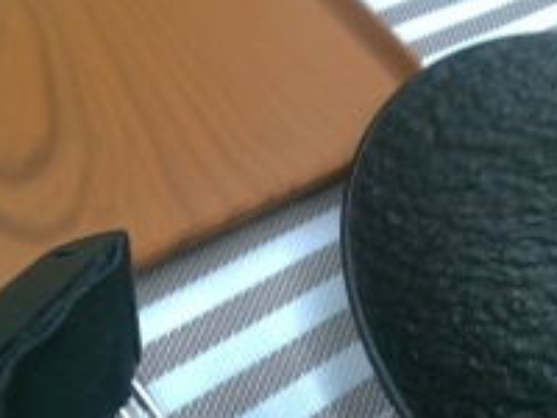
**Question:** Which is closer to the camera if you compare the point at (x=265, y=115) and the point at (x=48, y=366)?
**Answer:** The point at (x=48, y=366)

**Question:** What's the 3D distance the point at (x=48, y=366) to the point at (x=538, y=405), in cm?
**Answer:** 14.5 cm

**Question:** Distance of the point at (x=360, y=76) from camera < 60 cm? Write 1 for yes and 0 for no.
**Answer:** 1

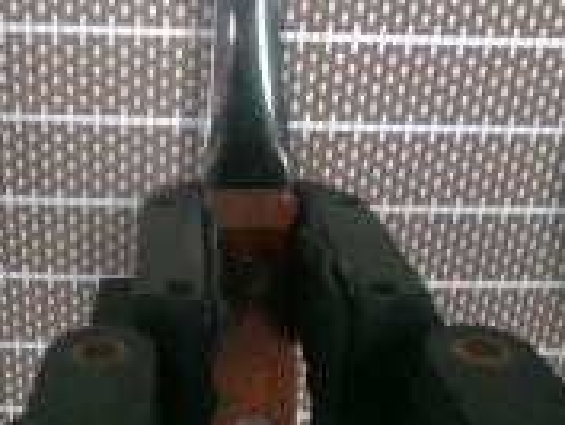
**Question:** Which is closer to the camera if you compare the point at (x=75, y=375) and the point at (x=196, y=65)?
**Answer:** The point at (x=75, y=375)

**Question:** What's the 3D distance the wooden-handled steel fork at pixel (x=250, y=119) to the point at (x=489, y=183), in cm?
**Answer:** 4.5 cm

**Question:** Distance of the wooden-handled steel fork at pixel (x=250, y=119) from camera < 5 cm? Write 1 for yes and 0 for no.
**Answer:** 0

